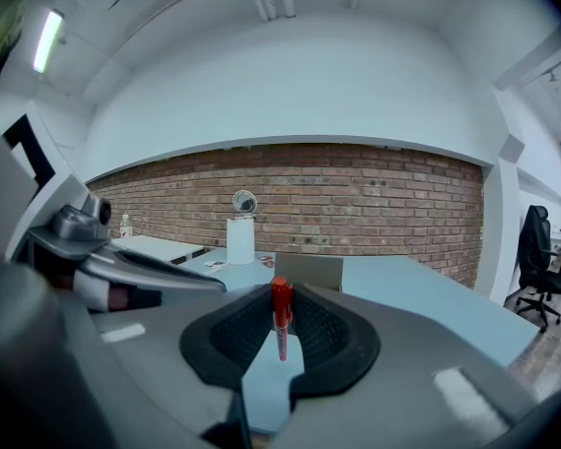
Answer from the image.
The range from the camera to point (402, 213) is 0.735 m.
Comparing the red pen near (280, 314) and point (216, 218), the more distant object is point (216, 218).
The distance separating point (402, 213) and the red pen near (280, 314) is roughly 0.968 m.
